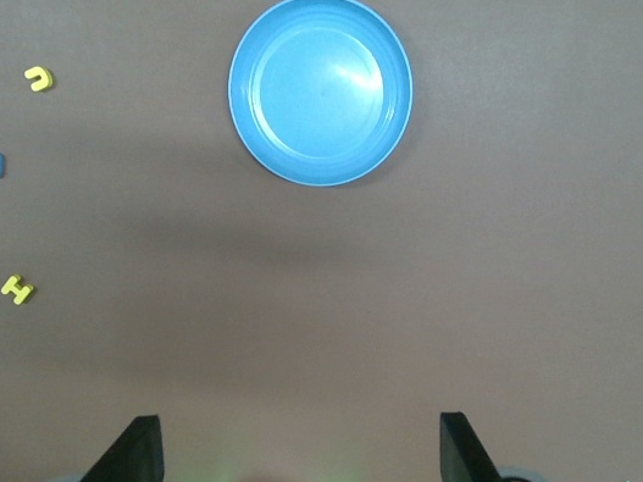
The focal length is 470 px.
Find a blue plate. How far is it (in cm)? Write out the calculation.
Location: (321, 76)
Endpoints: (228, 89), (411, 89)
Apparent size = 411 − 228 = 183 px
Actual size ≈ 19.6 cm
Depth = focal length × actual size ÷ apparent size = 470 × 19.6 ÷ 183 = 50.3 cm
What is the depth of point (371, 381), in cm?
62.1
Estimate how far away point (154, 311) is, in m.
0.614
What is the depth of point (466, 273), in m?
0.571
